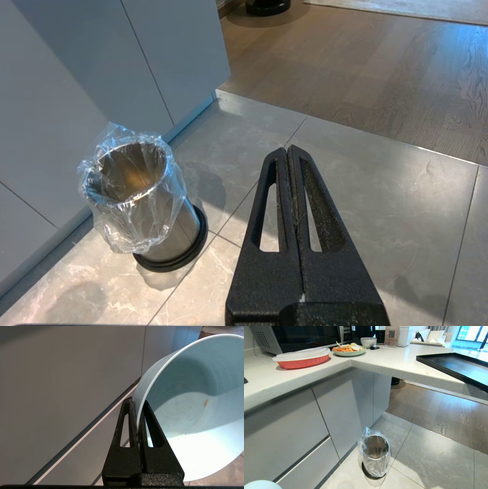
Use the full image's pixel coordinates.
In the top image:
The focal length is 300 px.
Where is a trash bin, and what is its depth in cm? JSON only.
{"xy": [140, 200], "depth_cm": 63.0}
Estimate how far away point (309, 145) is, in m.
1.050
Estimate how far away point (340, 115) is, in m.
1.161
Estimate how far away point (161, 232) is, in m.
0.671
